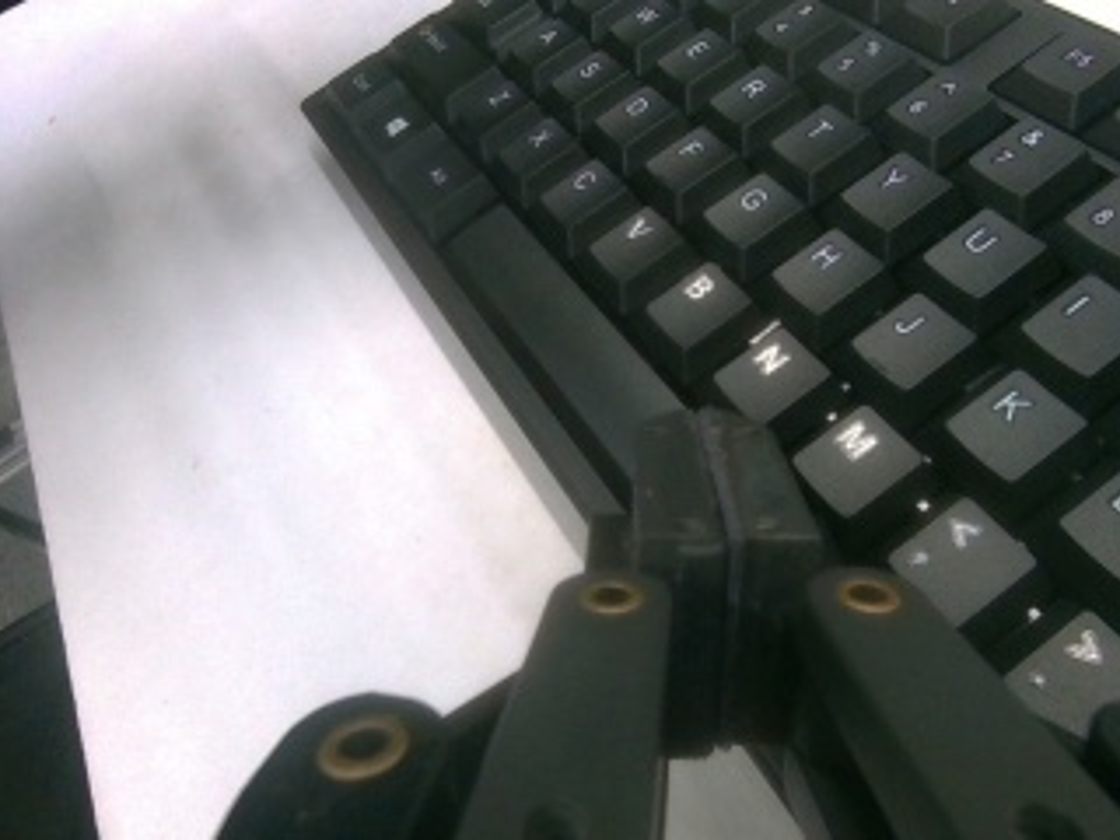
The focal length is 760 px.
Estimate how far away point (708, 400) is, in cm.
12.0
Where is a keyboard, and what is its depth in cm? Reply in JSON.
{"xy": [922, 229], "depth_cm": 12.4}
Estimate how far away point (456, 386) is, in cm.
15.5
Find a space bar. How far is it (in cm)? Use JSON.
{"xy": [600, 390], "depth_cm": 12.5}
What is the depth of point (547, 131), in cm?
15.8
